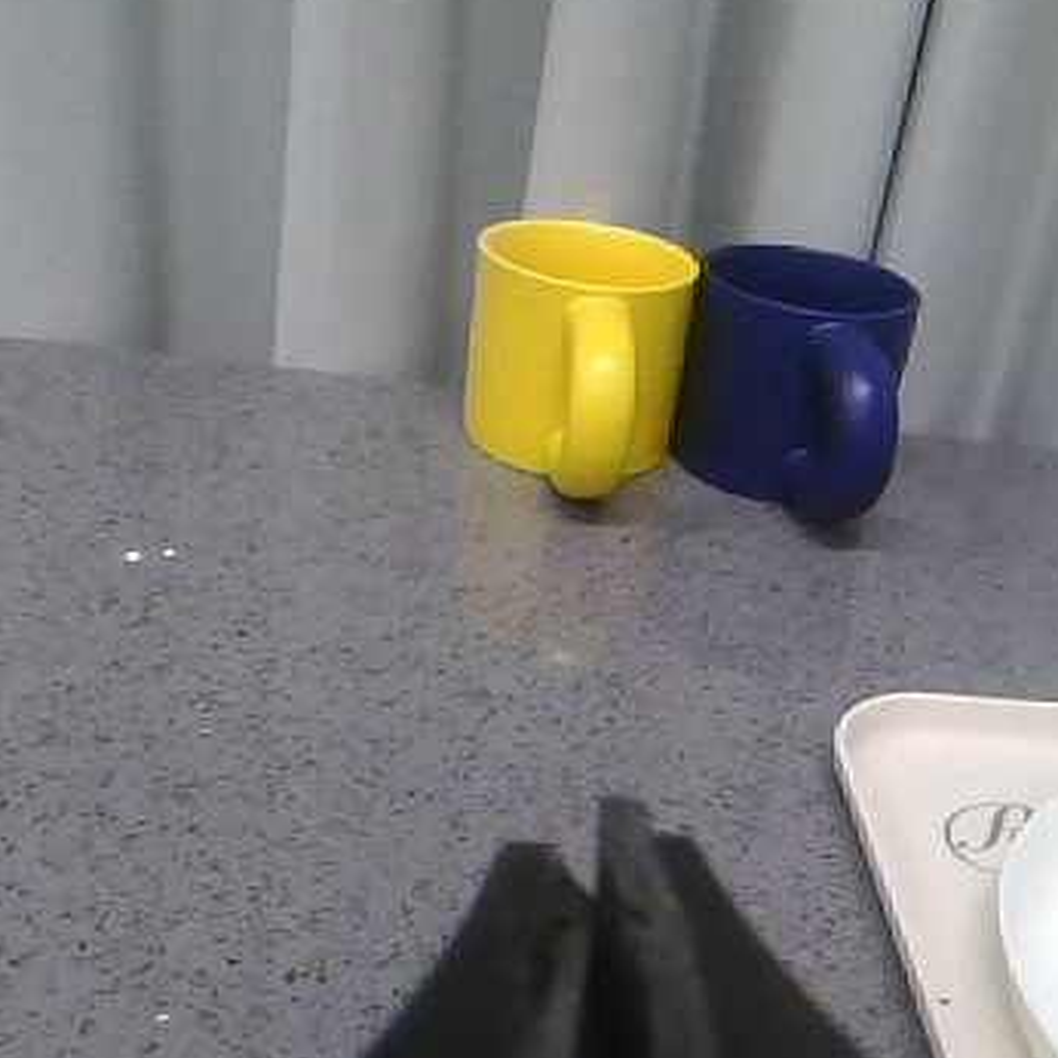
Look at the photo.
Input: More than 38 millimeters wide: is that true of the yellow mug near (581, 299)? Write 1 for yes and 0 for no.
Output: 1
